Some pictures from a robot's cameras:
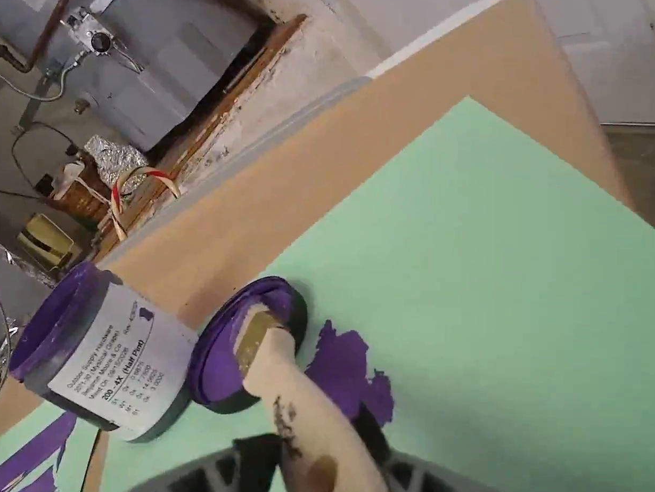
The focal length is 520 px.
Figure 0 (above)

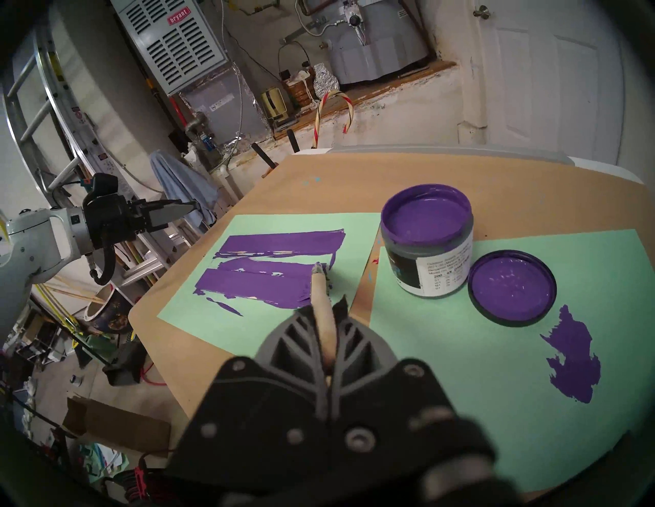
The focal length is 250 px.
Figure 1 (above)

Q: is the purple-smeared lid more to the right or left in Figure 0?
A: Left
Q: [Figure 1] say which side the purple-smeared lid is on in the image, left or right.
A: Right
